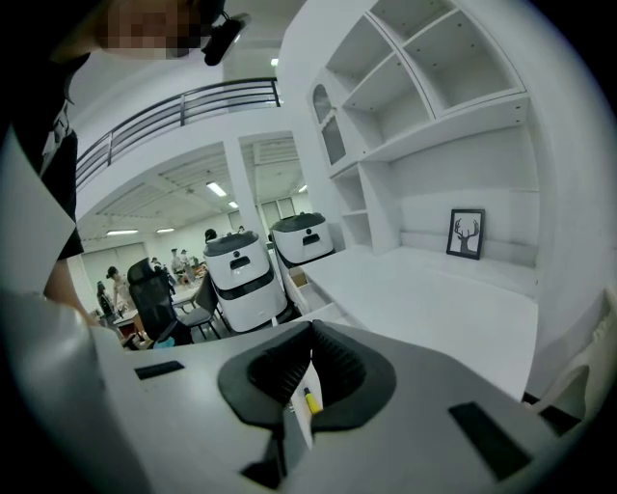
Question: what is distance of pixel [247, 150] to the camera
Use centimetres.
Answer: Looks like 230.6 cm.

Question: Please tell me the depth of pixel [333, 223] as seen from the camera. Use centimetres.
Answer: 165.7 cm from the camera.

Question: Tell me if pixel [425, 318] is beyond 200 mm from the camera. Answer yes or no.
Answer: Yes.

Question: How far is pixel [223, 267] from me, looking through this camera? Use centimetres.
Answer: About 109.4 cm from the camera.

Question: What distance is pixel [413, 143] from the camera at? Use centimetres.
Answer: Close to 46.4 cm.

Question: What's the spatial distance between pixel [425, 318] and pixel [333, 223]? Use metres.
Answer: About 1.432 m apart.

